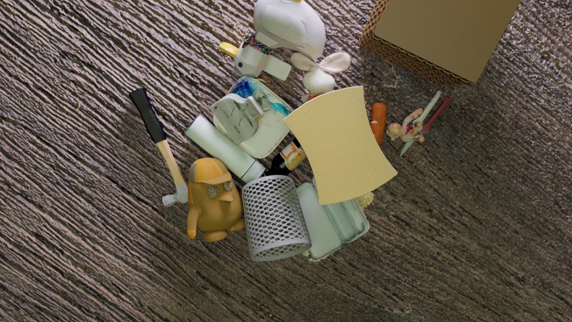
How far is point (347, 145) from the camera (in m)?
0.933
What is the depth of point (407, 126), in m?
1.031
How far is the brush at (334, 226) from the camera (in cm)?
112.8
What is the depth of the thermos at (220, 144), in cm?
109.8
